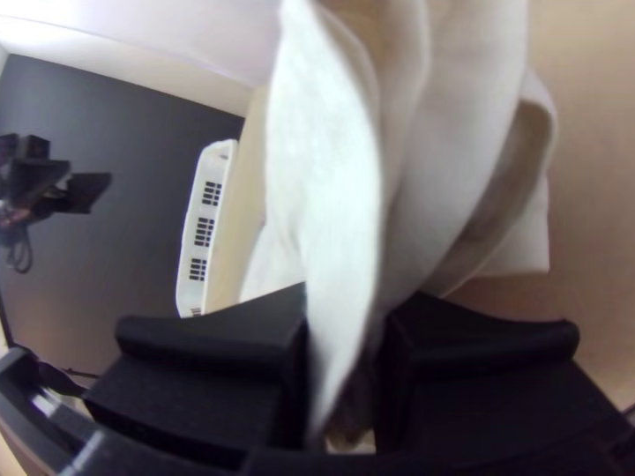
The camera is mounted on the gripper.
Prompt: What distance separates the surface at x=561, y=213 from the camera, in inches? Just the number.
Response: 5.3

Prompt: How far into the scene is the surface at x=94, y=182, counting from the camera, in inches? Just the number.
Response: 10.8

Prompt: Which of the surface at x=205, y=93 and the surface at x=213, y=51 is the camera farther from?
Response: surface at x=205, y=93

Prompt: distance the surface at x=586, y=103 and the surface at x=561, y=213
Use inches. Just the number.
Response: 2.9

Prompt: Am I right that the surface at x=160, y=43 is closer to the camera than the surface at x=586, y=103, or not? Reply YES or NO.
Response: NO

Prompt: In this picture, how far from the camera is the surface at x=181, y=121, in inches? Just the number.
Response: 51.0

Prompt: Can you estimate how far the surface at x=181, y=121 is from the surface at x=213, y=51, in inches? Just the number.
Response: 27.3

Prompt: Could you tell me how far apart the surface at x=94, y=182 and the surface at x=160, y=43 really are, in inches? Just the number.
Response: 27.2

